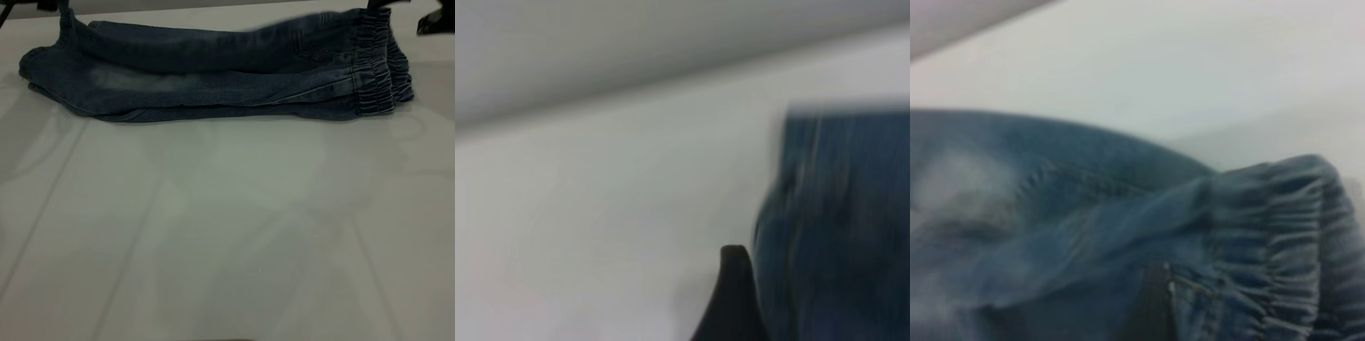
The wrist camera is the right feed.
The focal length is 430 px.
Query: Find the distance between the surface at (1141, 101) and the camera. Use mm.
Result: Estimated at 287mm.
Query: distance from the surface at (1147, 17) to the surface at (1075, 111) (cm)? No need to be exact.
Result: Best guess: 8cm.
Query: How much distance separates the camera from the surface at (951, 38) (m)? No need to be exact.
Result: Roughly 0.46m.
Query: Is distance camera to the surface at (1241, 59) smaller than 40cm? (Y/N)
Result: Y
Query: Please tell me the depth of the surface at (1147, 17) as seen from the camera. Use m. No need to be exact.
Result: 0.30m, roughly.
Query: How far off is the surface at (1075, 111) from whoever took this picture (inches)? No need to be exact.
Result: Estimated at 13in.
